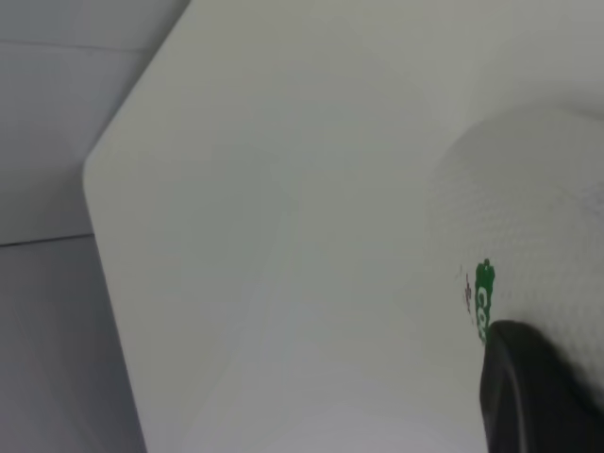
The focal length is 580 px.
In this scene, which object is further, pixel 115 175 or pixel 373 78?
pixel 115 175

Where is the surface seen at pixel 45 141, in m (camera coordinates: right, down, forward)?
(-0.272, -0.096, 0.604)

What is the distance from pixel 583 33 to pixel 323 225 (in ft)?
0.563

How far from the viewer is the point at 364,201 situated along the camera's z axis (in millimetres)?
315

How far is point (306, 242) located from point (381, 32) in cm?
13.0

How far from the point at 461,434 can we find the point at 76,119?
19.01 inches

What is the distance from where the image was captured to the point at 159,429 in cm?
55.3

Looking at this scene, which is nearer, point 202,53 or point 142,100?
point 202,53

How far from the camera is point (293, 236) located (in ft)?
1.196

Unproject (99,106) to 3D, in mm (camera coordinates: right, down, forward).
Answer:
(-208, -127, 582)

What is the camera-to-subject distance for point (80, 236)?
78.0 cm

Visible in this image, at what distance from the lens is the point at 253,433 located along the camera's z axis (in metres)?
0.429

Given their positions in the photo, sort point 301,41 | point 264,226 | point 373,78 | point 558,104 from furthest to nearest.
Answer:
1. point 264,226
2. point 301,41
3. point 373,78
4. point 558,104

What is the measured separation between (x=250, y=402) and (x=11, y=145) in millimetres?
373

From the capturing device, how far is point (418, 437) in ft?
1.009

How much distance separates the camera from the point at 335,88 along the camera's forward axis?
319 mm

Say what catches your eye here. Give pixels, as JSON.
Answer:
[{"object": "cup", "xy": [529, 236]}]

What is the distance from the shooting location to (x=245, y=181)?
1.299 ft
